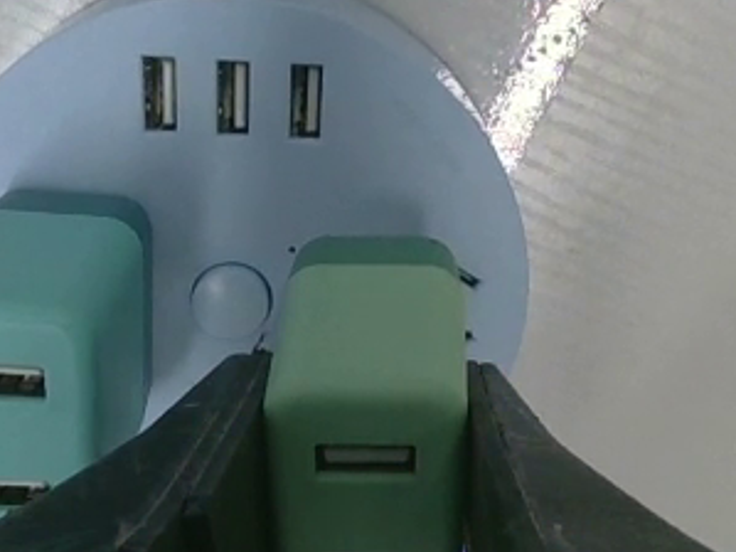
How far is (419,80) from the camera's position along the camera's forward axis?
0.16 m

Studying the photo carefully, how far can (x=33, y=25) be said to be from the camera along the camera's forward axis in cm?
18.0

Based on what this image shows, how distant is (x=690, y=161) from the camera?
19.6 cm

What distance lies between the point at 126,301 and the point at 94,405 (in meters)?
0.02

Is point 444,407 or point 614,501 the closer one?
point 614,501

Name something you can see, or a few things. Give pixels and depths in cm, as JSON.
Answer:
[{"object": "teal charger", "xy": [25, 361], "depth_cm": 12.6}, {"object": "round light-blue power hub", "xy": [414, 139], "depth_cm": 16.3}, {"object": "green USB charger plug", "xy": [368, 420], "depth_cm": 11.9}]

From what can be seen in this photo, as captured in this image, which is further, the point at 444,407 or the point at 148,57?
the point at 148,57

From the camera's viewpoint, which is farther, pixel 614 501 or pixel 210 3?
pixel 210 3

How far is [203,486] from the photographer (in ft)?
0.31

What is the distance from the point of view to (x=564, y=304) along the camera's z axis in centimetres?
20.8

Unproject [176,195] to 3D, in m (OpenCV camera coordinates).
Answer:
(-0.032, -0.014, 0.164)

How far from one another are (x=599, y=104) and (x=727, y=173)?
0.03m

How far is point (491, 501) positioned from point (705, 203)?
4.87 inches

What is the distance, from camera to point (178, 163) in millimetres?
162

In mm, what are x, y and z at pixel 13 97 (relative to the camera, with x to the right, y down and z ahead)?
(-57, -29, 156)

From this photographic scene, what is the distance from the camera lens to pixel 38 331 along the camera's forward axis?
4.87 inches

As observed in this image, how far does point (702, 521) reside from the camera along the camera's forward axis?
0.23 metres

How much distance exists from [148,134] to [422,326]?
6.0cm
